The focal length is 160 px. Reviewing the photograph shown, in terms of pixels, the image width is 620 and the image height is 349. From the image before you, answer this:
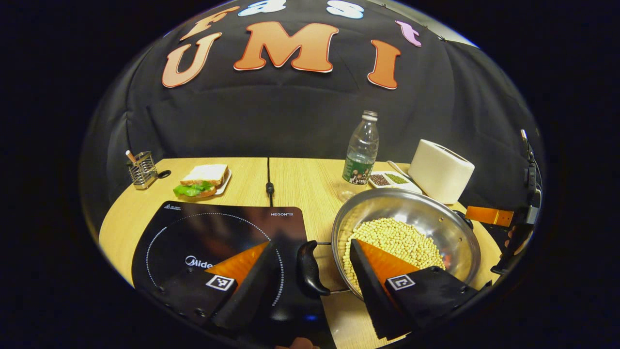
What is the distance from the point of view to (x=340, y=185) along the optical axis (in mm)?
323

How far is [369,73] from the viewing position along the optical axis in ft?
1.477

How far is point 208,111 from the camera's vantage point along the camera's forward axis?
0.451 meters

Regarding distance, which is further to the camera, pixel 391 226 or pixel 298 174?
pixel 298 174

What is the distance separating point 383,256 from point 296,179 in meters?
0.332

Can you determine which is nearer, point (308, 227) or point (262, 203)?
point (308, 227)

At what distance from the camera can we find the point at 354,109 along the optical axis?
1.758 feet

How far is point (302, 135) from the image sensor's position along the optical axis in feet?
1.865

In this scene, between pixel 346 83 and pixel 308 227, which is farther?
pixel 346 83

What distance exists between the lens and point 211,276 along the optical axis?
0.063 m

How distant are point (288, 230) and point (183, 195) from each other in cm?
29.2

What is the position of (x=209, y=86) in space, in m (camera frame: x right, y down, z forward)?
(-0.377, -0.384, 0.394)

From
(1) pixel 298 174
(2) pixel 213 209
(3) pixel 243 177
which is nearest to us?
(2) pixel 213 209

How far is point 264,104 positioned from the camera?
0.477 metres

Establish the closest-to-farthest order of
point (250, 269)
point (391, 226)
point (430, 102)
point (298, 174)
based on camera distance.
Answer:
point (250, 269) → point (391, 226) → point (298, 174) → point (430, 102)

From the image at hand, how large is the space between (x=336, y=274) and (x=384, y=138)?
2.104 feet

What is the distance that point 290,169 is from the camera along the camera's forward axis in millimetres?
461

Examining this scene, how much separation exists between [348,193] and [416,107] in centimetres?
63.3

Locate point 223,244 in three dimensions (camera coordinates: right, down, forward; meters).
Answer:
(-0.111, 0.098, 0.158)

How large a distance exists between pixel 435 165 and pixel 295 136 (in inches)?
19.06

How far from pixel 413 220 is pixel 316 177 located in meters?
0.282

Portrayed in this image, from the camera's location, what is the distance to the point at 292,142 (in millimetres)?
578

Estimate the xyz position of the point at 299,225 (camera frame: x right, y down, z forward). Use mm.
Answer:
(-16, 82, 217)
